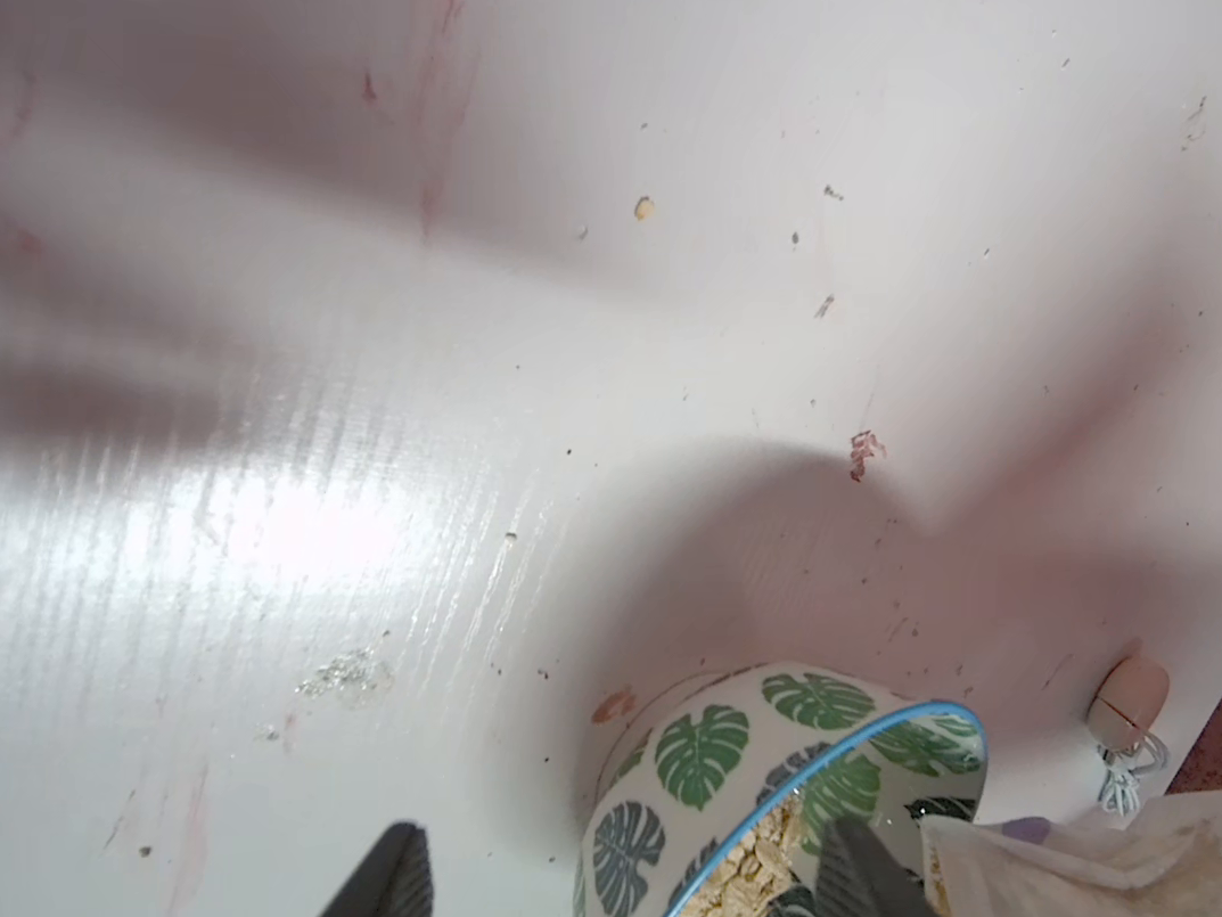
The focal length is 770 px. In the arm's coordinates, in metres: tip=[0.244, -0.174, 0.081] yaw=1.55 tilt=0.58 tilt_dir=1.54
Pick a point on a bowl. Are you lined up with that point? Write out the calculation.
Bowl: pixel (765, 731)
Going straight down, the gripper lands at: (426, 554)
Gap right in the image ~ 0.054 m
Gap up in the image ~ -0.039 m
Image right, in the arm's axes = (cos(yaw), sin(yaw)) = (cos(1.55), sin(1.55)) = (0.021, 1.000)
Image up, in the arm's axes = (-sin(yaw), cos(yaw)) = (-1.000, 0.021)
Move = gap right * image right + gap up * image up = 0.054 * (0.021, 1.000) + (-0.039) * (-1.000, 0.021) = (0.040, 0.053) m
Target = tip + move = (0.244, -0.174) + (0.040, 0.053) = (0.284, -0.121) m
Distance to move = sqrt(0.040**2 + 0.053**2) = 0.066 m
Lined up (within 0.02 m)? 0.066 >= 0.02, so no
